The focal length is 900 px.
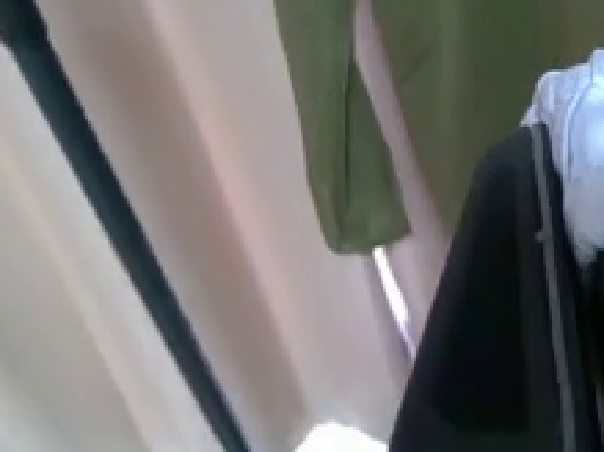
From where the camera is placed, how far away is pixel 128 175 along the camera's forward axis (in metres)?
0.855

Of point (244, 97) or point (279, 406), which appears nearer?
point (244, 97)

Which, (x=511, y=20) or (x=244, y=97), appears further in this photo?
(x=244, y=97)

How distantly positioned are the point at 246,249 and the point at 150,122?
197 millimetres

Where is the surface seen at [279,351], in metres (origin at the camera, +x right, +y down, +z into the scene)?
(-0.023, 0.148, 1.097)

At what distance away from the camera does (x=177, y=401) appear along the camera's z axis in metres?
1.063

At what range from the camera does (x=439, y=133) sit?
688 millimetres

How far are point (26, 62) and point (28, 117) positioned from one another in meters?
0.265

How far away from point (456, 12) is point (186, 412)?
648mm

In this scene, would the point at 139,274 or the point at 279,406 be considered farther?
the point at 279,406

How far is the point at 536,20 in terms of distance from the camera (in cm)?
57.0

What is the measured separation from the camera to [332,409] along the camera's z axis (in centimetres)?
117.3

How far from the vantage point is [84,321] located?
1002 millimetres

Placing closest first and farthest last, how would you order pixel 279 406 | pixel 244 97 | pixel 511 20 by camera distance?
pixel 511 20, pixel 244 97, pixel 279 406

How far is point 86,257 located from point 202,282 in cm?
11.7

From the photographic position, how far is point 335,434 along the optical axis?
47.12 inches

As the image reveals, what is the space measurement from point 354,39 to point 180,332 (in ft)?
0.853

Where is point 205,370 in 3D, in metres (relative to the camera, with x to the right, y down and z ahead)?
(-0.073, 0.114, 0.744)

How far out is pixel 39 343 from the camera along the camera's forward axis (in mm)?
979

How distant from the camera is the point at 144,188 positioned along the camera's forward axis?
872 millimetres

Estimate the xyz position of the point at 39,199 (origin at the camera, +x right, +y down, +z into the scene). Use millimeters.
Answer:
(-233, -25, 882)

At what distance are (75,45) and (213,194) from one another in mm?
218

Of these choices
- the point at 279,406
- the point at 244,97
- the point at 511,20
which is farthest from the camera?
the point at 279,406
